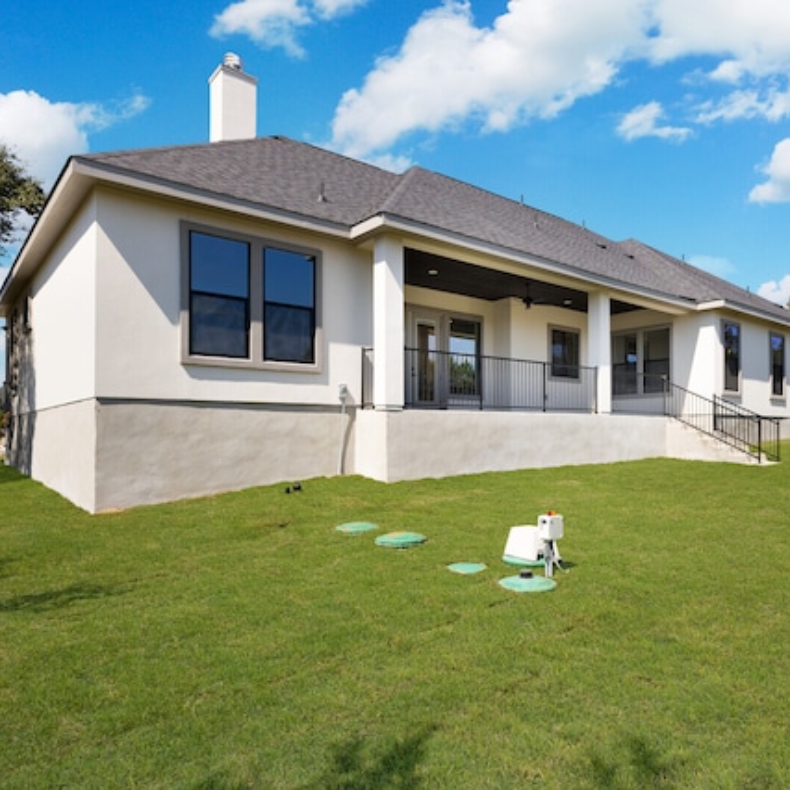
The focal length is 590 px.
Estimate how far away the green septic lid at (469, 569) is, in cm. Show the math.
Edge pixels: (447, 568), (486, 568)
Real size ~ 35.2 cm
Size in pixels = 486 - 447 = 39 px
Distance = focal length * real size / size in pixels = 590 * 35.2 / 39 = 532.5 cm
